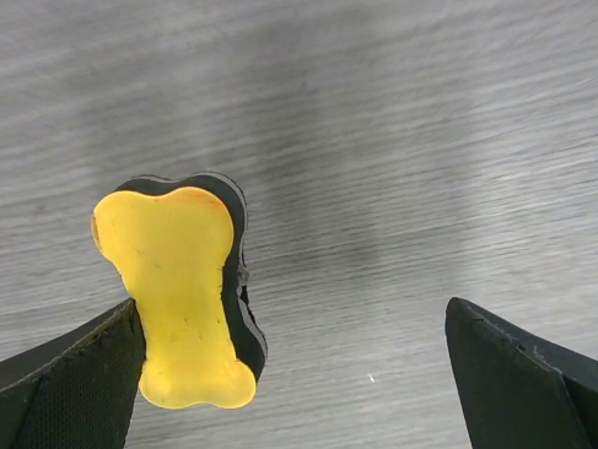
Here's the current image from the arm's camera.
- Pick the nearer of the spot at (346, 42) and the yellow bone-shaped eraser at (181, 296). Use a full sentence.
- In this photo, of the spot at (346, 42) and the yellow bone-shaped eraser at (181, 296), the one closer to the camera is the yellow bone-shaped eraser at (181, 296).
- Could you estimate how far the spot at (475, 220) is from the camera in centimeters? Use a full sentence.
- Along the camera's viewing axis, the spot at (475, 220) is 19.0cm out.
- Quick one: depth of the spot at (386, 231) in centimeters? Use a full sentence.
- Looking through the camera, the spot at (386, 231) is about 19.3cm away.
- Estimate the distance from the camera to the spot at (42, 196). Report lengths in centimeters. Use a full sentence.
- The camera sees the spot at (42, 196) at a depth of 19.8cm.
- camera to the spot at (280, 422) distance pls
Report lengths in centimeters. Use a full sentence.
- The distance from the camera to the spot at (280, 422) comes out to 21.3cm.
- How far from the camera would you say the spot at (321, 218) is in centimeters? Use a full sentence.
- Relative to the camera, the spot at (321, 218) sits at a depth of 19.3cm.
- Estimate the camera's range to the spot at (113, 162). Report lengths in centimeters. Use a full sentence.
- The range from the camera to the spot at (113, 162) is 19.4cm.
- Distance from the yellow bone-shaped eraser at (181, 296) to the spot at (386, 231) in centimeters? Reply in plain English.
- Straight-line distance, the spot at (386, 231) to the yellow bone-shaped eraser at (181, 296): 9.2cm.
